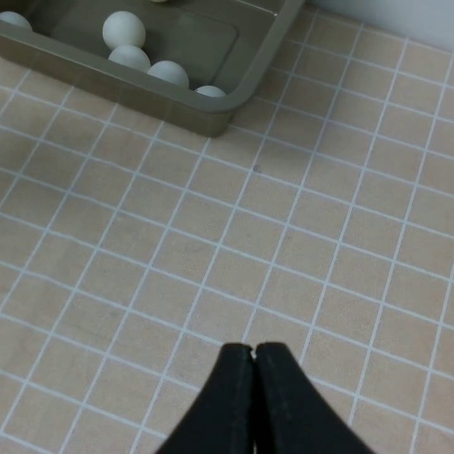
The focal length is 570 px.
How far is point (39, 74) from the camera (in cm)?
55.8
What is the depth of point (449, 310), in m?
0.470
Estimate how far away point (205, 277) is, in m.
0.477
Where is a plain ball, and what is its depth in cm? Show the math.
Location: (123, 27)
Endpoints: (102, 32), (144, 28)
Apparent size = sqrt((144 - 102)^2 + (32 - 28)^2) = 42 px
Real size ≈ 4.0 cm
Distance = focal length * real size / apparent size = 570 * 4.0 / 42 = 54.3 cm
